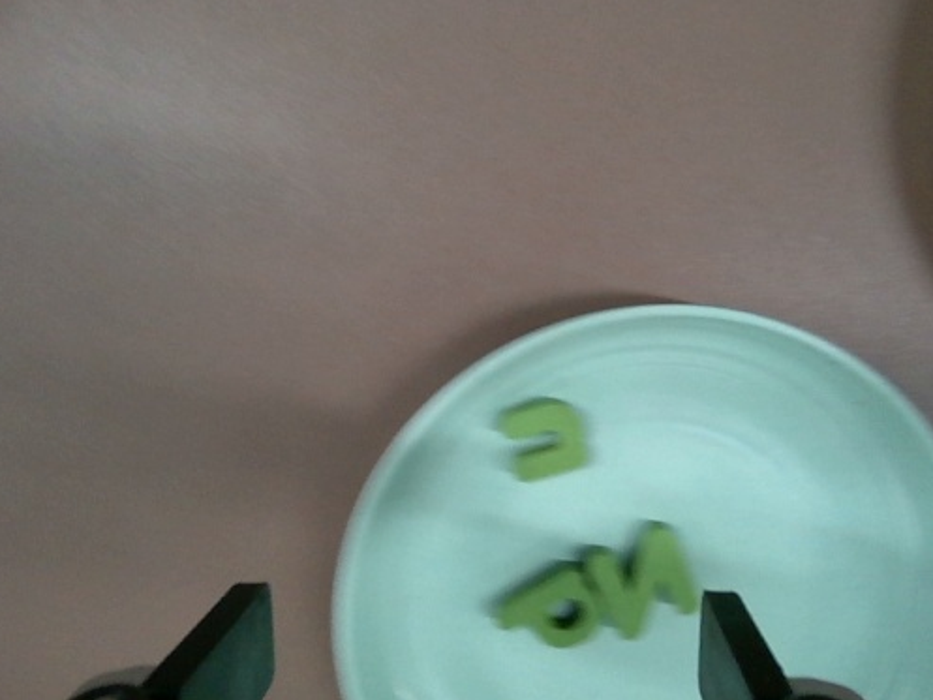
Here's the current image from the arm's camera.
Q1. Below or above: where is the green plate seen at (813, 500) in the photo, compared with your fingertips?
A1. above

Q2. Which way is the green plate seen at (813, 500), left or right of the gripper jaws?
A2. right

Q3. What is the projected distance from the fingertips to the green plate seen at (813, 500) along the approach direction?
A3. ~2.8 inches

